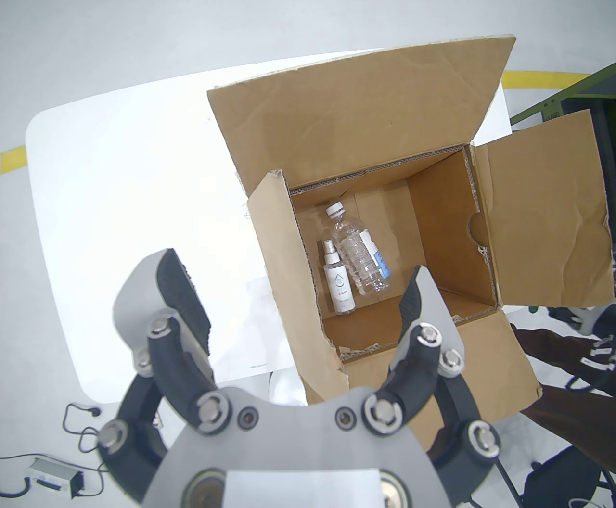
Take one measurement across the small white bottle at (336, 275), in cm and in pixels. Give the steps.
Real size: about 13.9 cm
Edges: (327, 239), (346, 313)
Apparent size = sqrt((346 - 327)^2 + (313 - 239)^2) = 76 px
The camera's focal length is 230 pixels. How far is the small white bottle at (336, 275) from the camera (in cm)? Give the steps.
Distance = focal length * real size / apparent size = 230 * 13.9 / 76 = 42.1 cm
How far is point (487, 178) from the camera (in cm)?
29.7
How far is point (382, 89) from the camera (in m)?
0.214
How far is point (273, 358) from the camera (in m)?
0.457
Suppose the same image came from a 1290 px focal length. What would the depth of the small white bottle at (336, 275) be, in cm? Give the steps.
Distance = focal length * real size / apparent size = 1290 * 13.9 / 76 = 235.9 cm
